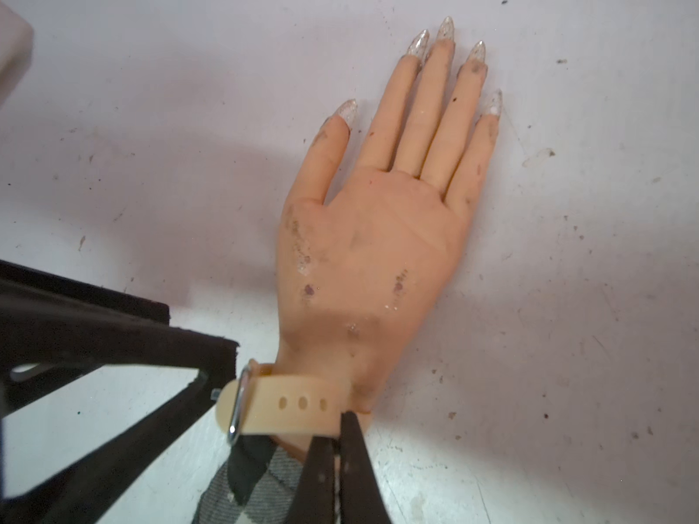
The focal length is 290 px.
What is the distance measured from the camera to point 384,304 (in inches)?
4.86

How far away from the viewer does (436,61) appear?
0.16 metres

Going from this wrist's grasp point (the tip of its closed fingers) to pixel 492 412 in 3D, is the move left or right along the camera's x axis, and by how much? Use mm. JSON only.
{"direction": "right", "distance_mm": 68}

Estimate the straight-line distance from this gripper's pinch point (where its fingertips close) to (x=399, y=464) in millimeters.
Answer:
70

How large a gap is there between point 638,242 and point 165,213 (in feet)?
0.88

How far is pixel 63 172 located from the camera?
0.22 meters

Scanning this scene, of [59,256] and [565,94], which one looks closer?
[565,94]

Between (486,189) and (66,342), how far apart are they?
173 millimetres

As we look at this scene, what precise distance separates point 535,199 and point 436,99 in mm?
71

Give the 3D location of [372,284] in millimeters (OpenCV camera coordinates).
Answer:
(10, 9, 125)

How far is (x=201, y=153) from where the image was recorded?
7.77 inches

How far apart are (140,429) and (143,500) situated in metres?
0.13

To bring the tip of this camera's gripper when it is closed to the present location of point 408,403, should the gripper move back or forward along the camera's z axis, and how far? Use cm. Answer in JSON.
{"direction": "forward", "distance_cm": 5.4}

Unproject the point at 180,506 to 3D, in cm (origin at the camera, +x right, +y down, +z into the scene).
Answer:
(-9.4, 12.7, 16.3)

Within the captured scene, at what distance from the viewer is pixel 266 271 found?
0.17 meters

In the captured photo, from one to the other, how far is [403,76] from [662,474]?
0.685ft

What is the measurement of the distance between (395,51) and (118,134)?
204 millimetres

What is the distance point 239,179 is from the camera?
18.8 cm

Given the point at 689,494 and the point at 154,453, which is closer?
the point at 154,453

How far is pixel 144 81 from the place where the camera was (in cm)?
22.0

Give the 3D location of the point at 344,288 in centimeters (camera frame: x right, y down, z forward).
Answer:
(-0.2, 1.0, 12.4)

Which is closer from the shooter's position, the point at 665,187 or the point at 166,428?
the point at 166,428

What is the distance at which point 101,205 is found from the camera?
0.21m

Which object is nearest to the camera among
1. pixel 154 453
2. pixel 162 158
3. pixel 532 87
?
pixel 154 453

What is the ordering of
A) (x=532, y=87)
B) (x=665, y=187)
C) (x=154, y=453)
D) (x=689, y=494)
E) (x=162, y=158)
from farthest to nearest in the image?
1. (x=162, y=158)
2. (x=532, y=87)
3. (x=665, y=187)
4. (x=689, y=494)
5. (x=154, y=453)

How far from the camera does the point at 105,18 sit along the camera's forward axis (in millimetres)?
241

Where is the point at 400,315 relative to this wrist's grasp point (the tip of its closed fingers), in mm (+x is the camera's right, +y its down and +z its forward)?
(22, -30, 29)
